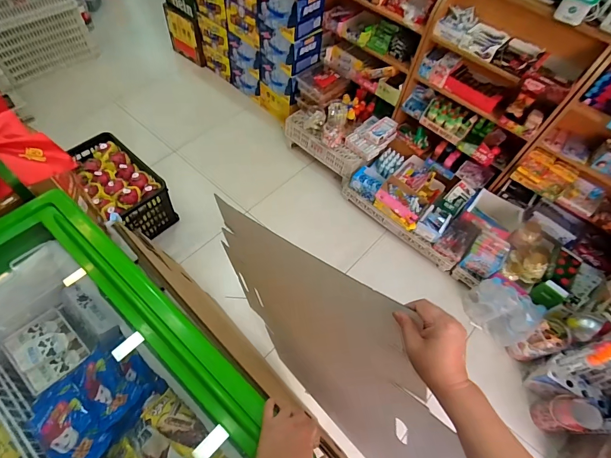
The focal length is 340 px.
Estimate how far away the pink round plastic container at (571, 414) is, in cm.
126.6
